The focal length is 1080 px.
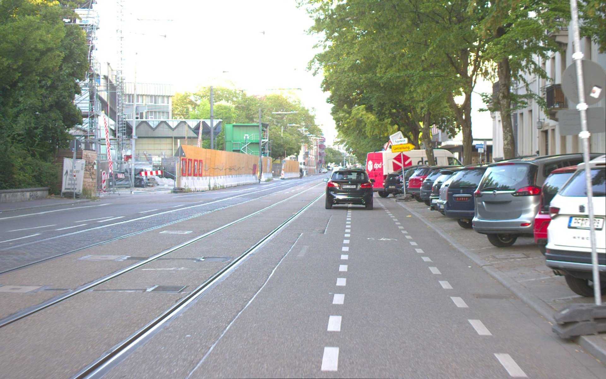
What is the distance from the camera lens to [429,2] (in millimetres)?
36250

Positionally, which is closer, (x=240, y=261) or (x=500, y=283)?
(x=500, y=283)

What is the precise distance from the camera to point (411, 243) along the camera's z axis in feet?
69.4

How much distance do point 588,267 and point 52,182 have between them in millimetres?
43808

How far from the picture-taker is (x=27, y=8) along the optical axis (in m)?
44.5

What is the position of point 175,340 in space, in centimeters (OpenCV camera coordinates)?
(-105, 129, 907)

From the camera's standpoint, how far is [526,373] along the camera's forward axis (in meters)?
8.03

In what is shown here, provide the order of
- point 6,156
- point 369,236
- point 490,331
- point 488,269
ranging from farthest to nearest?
point 6,156
point 369,236
point 488,269
point 490,331

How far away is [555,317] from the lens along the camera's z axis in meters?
11.1

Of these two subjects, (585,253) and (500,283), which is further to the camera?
(500,283)

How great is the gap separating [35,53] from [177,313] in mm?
32252

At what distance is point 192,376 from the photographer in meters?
7.51

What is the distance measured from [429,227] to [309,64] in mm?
20258

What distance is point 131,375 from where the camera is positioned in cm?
753

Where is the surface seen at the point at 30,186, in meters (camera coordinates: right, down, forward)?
(-12.31, 0.02, 49.20)

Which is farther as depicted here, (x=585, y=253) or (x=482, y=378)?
(x=585, y=253)

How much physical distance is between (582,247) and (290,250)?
26.2ft

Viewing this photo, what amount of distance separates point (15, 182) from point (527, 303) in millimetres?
40778

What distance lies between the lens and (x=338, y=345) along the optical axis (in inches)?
355

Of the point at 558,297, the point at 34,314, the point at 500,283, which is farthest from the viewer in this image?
the point at 500,283

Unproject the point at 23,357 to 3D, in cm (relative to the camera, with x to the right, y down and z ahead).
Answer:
(-209, 128, 813)

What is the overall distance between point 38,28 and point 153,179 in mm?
27147

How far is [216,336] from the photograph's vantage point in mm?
9445
